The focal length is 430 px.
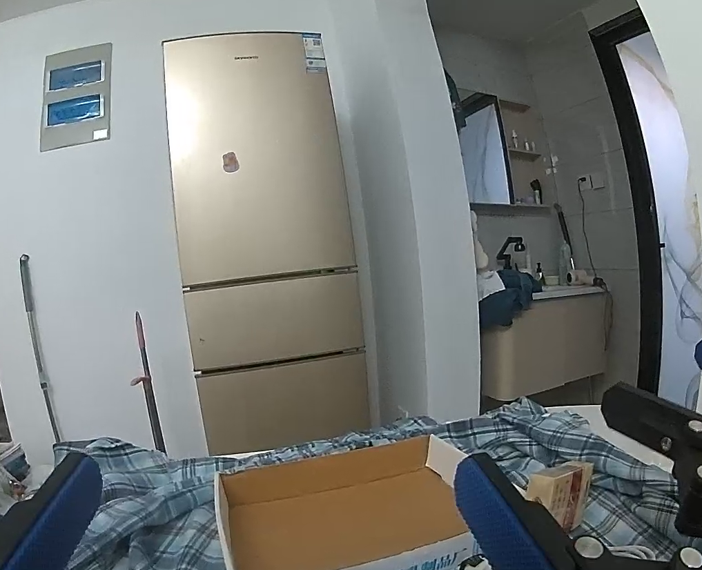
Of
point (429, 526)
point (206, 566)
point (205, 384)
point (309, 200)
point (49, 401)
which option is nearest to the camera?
point (206, 566)

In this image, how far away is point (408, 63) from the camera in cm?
145.2

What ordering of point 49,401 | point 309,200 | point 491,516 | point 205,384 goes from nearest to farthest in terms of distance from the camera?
point 491,516 < point 205,384 < point 309,200 < point 49,401

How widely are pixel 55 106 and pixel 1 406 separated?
294.8 cm

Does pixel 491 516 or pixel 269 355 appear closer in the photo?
pixel 491 516

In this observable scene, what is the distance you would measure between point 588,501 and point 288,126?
1205 mm

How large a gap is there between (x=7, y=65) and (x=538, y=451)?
233.5 cm

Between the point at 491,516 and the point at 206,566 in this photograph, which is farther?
the point at 206,566

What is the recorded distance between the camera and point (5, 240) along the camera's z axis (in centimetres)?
133.4

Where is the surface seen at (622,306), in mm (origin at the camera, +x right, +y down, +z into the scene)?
(1400, 62, 1843)

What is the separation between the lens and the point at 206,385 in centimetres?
114.0

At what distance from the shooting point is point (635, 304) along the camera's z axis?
1770mm

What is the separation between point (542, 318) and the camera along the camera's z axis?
1.593 m

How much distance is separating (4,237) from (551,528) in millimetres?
1956

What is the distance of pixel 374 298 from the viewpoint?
1.841m

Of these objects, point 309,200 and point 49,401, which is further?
point 49,401

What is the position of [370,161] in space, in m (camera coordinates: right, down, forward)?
(0.091, -0.514, 1.716)

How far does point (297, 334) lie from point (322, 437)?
0.334 metres

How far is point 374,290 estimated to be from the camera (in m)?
1.836

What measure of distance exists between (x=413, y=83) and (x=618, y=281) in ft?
4.528

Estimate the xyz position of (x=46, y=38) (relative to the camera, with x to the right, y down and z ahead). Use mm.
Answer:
(-1337, -1233, 1363)

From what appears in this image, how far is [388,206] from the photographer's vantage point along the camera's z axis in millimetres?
1628

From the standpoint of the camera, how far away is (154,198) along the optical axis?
1.557 metres
